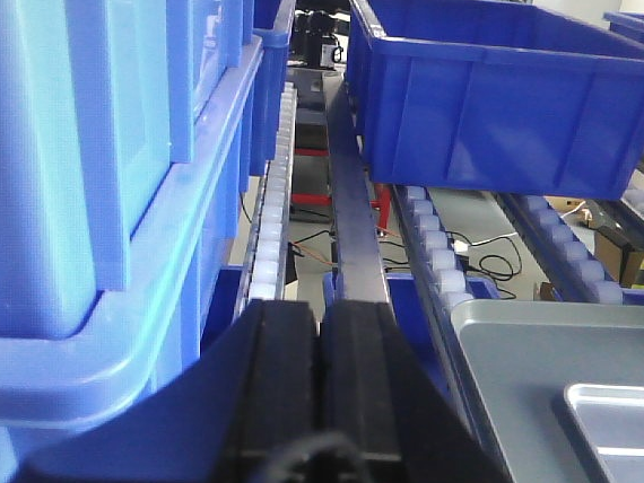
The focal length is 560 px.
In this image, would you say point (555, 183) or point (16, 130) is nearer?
point (16, 130)

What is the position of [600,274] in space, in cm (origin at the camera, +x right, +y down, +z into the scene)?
(26.6, 3.2, 54.5)

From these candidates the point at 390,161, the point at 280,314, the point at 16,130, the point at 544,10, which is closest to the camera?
the point at 280,314

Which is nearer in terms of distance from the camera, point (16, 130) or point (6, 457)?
point (16, 130)

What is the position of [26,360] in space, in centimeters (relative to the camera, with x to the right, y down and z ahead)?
(-8.3, 3.3, 15.6)

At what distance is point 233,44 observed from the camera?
469mm

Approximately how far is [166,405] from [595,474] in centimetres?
32.2

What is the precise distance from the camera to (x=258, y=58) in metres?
0.544

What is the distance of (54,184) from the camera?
15.8cm

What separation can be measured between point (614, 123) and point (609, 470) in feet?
1.385

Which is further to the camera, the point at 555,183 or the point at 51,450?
the point at 555,183

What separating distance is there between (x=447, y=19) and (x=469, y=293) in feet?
2.242

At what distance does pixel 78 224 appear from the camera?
17.0 cm

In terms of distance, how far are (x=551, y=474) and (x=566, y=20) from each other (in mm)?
662

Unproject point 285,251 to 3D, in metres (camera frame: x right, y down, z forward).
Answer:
(-0.036, 0.010, 0.548)

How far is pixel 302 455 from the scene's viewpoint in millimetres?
73

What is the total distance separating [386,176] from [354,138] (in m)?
0.145

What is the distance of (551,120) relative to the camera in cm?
61.6

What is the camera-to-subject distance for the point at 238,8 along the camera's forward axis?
19.12 inches

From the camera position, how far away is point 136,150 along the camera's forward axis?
0.722 feet

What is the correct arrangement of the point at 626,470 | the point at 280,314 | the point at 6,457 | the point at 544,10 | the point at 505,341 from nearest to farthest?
the point at 280,314
the point at 6,457
the point at 626,470
the point at 505,341
the point at 544,10

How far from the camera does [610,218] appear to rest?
702mm
